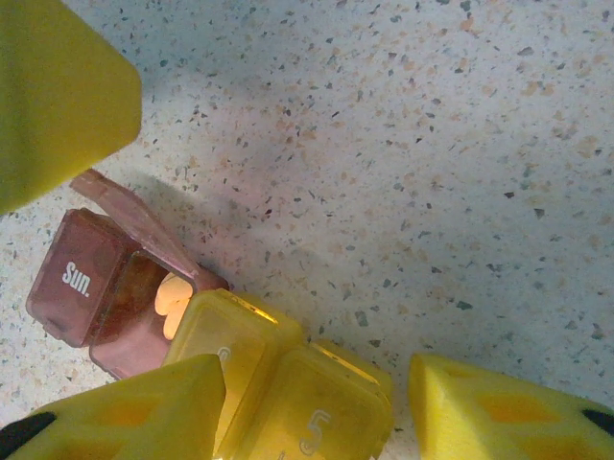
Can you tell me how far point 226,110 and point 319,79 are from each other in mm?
35

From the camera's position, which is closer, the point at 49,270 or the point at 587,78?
the point at 587,78

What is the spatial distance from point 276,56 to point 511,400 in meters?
0.120

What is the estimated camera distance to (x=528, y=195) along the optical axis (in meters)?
0.099

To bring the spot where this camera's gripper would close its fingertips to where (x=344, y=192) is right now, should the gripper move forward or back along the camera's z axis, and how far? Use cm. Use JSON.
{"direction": "forward", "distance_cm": 2.3}

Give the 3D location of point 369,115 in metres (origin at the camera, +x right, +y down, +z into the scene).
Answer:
(0.019, -0.037, 0.116)

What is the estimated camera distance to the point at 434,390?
0.076 metres

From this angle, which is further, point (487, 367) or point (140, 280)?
point (140, 280)

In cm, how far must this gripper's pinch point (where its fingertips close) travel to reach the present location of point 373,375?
1.7

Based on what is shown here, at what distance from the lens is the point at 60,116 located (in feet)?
0.189

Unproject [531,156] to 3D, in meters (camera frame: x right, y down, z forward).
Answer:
(0.060, -0.021, 0.100)

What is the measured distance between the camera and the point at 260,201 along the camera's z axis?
0.409 feet

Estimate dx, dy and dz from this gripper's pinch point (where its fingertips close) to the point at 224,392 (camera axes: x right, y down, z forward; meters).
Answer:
(-0.023, 0.006, 0.003)

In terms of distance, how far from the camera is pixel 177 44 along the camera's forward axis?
14.4 centimetres

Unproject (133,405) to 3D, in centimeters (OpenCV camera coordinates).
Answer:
(-3.3, 3.3, 7.1)

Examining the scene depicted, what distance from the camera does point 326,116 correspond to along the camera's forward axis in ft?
0.395

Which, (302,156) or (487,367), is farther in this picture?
(302,156)

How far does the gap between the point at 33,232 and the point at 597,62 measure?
208mm

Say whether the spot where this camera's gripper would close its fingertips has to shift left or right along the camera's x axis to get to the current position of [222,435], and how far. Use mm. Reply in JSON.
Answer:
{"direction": "left", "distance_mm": 22}

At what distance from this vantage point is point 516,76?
103 mm

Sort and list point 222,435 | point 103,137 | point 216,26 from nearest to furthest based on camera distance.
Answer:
point 103,137
point 222,435
point 216,26

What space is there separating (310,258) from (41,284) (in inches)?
3.45

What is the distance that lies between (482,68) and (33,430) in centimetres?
13.1

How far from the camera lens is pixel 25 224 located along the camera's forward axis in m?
0.161

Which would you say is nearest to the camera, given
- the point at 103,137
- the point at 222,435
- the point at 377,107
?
the point at 103,137

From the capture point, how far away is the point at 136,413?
70 mm

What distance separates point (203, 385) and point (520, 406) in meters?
0.063
